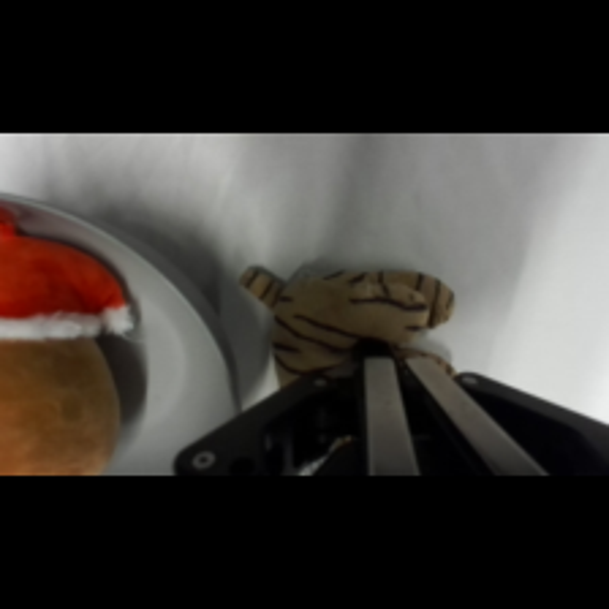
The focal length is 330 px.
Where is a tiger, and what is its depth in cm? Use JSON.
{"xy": [346, 319], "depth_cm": 14.8}
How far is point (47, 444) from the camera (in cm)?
12.7
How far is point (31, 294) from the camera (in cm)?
13.1
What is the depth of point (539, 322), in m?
0.185
